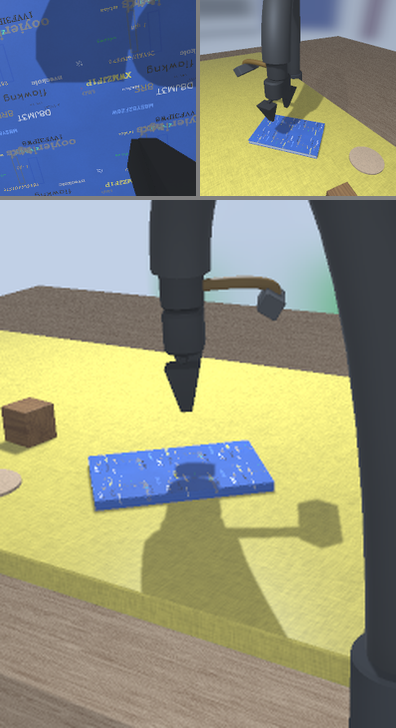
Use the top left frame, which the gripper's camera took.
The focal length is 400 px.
What depth would a depth sensor at the camera report for the spot at pixel (149,57)?
Answer: 20.9 centimetres.
What depth would a depth sensor at the camera report for the book at (63,17)?
Answer: 19.0 centimetres.
What depth would a depth sensor at the camera report for the spot at pixel (169,36)?
Answer: 20.4 centimetres.
What depth would a depth sensor at the camera report for the spot at pixel (76,77)?
Answer: 21.0 centimetres.
What depth would a depth sensor at the camera report for the spot at pixel (142,94)?
Answer: 22.2 centimetres.
What depth would a depth sensor at the camera report for the spot at pixel (107,56)?
Answer: 20.5 centimetres.
The spot at pixel (88,138) is less than 50 centimetres from camera, true?
Answer: Yes.
